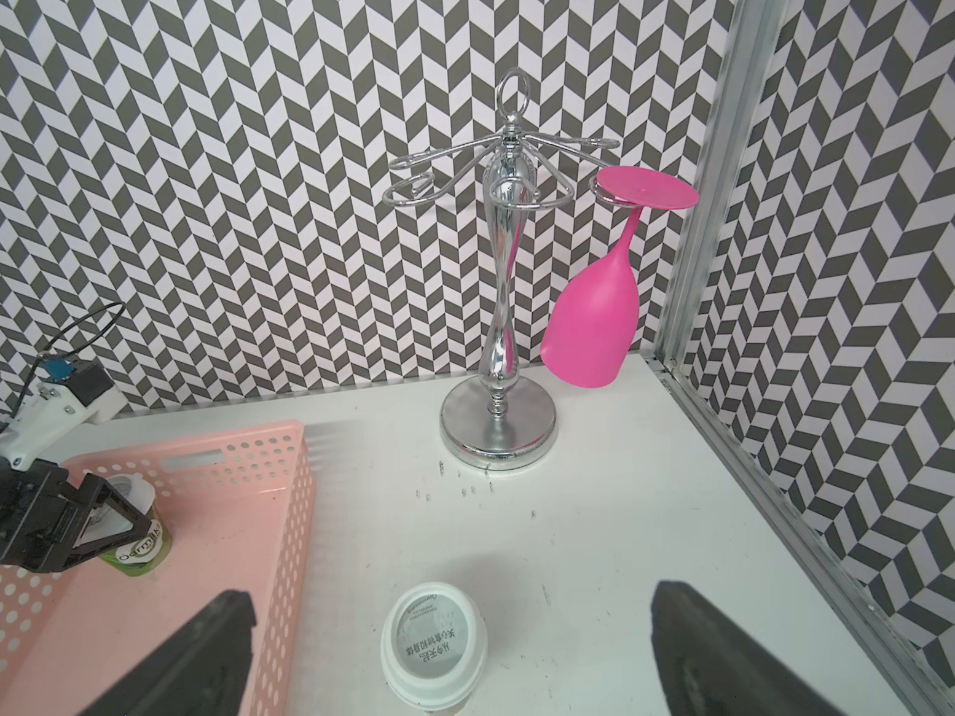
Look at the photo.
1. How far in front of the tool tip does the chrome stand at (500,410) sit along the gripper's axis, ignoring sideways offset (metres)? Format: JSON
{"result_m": 0.367}
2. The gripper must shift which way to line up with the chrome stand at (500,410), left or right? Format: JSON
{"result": "right"}
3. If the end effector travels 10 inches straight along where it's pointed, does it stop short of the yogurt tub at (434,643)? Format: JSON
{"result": false}
